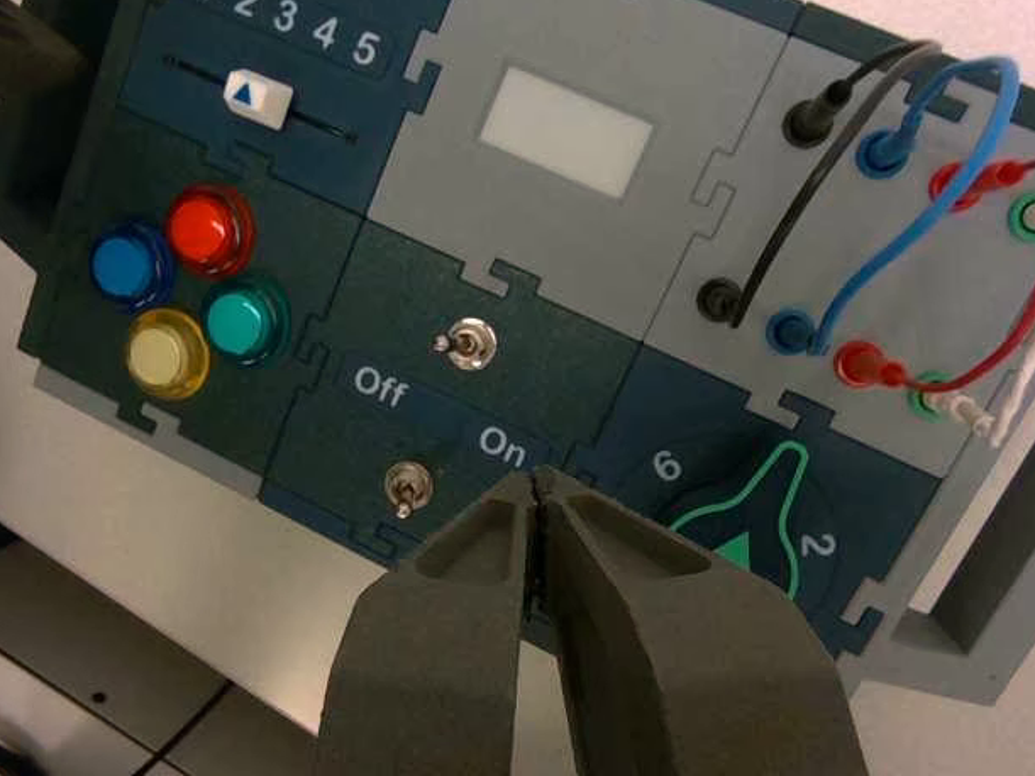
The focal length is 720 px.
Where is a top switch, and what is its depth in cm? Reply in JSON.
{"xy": [258, 97], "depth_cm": 22.7}
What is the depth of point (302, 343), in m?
0.247
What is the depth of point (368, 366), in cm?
24.4
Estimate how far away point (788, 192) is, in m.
0.211
